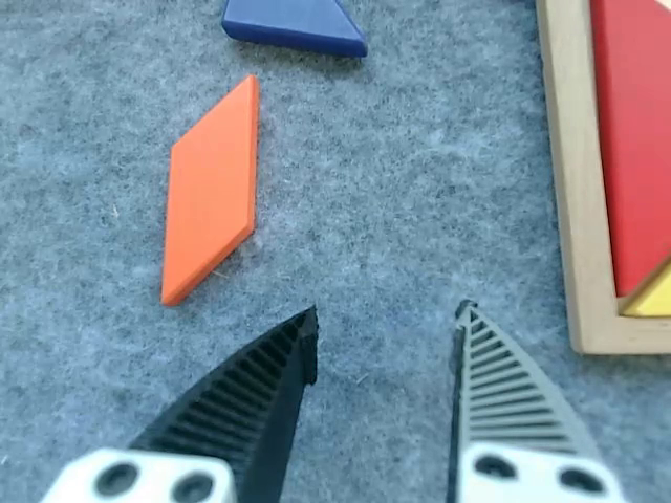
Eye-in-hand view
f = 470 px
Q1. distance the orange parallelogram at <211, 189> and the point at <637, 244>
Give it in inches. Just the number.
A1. 4.6

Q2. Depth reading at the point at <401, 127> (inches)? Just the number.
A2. 5.7

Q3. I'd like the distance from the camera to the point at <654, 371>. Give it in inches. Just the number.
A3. 4.9

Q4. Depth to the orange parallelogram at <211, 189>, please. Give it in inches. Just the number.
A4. 5.5

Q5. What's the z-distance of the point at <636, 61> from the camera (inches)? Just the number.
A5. 5.1

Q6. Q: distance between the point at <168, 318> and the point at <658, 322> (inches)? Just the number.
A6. 5.3

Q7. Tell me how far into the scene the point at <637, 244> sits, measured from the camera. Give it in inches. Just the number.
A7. 4.8

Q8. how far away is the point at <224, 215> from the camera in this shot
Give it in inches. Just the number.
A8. 5.4

